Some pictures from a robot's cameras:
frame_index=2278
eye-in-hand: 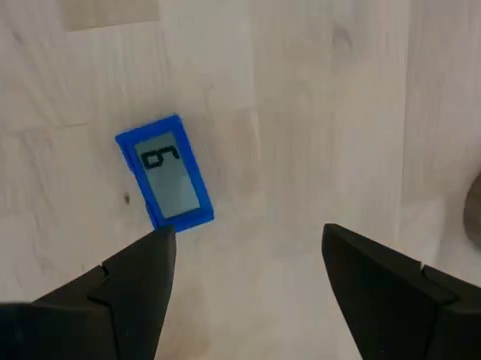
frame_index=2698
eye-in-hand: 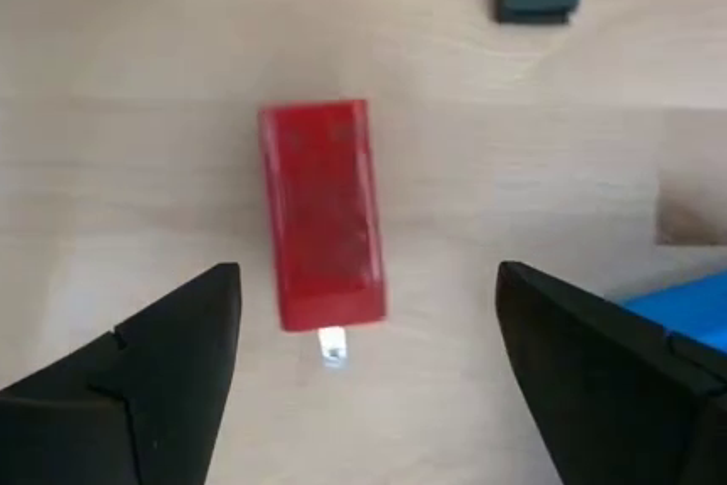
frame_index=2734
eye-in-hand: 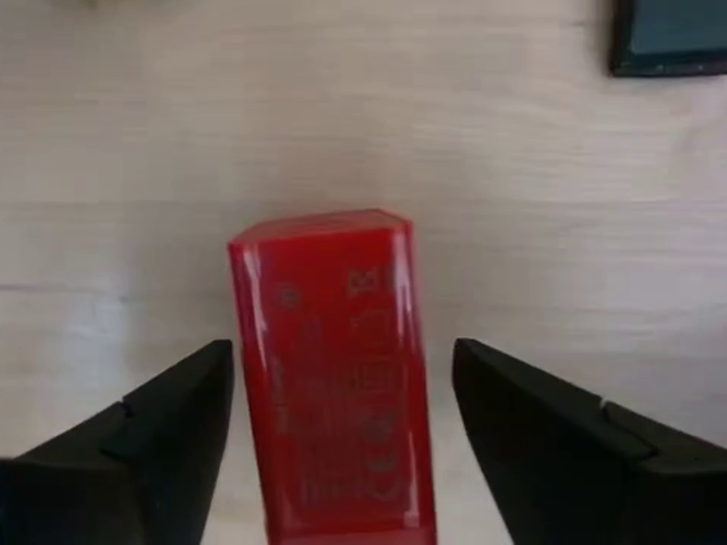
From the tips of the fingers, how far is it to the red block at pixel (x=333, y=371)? 40 mm
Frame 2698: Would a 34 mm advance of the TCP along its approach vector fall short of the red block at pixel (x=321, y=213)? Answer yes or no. no
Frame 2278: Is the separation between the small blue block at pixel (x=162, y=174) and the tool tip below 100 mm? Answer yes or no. yes
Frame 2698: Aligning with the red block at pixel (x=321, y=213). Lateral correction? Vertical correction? left: 9 mm; up: 6 mm
